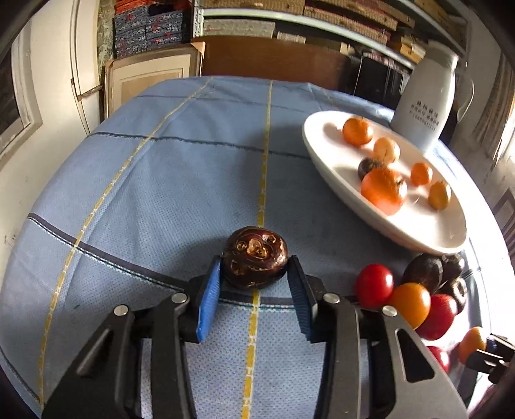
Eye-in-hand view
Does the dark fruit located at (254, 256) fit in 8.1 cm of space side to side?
Yes.

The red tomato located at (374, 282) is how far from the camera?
Approx. 10.8 cm.

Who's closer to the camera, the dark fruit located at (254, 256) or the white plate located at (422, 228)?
The dark fruit.

